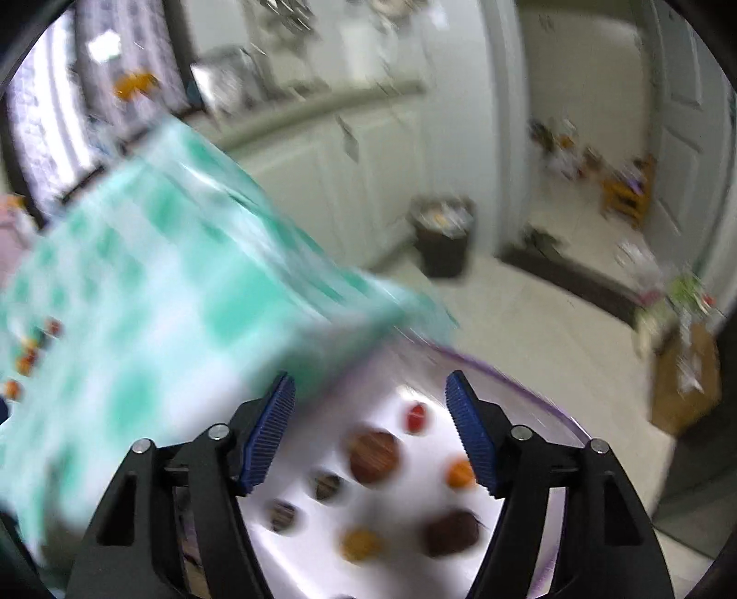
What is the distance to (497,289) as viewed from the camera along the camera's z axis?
3.359 feet

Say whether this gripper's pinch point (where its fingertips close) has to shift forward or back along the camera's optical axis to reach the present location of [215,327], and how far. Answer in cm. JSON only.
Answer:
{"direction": "forward", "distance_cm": 2.8}

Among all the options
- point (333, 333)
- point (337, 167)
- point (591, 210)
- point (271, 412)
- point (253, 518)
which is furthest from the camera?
point (591, 210)

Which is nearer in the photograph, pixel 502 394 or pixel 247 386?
pixel 247 386

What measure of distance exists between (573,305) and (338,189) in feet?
3.159

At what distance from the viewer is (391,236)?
1.120m

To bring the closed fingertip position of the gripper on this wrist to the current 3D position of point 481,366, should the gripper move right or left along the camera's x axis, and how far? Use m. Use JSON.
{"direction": "right", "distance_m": 0.101}

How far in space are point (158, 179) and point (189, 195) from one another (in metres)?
0.077

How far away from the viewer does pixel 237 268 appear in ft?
0.603

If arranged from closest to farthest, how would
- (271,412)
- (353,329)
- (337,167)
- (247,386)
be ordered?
(271,412)
(247,386)
(353,329)
(337,167)

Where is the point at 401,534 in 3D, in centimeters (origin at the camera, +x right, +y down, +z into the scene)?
(3.4, 24.7, 22.7)

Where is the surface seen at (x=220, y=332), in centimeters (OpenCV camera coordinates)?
(-9.1, 1.7, 15.4)

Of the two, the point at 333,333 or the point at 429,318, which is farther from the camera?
the point at 429,318

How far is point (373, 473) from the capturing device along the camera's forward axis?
9.67 inches

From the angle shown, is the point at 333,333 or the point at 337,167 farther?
the point at 337,167

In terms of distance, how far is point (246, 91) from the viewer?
2.757 feet

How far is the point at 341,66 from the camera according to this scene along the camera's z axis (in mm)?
800

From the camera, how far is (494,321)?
3.028 feet

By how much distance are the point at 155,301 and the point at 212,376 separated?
0.133 metres

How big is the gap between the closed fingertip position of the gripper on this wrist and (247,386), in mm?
72

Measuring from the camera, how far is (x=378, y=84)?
2.363 feet

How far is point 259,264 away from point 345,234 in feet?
2.643

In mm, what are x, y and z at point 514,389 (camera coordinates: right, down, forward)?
(128, 76, 220)

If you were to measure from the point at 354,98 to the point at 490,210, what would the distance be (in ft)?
2.197

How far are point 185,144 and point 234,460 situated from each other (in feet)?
1.039

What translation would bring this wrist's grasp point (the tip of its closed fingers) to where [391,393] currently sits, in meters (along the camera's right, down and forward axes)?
(0.025, 0.072, 0.201)

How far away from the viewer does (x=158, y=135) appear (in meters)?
0.233
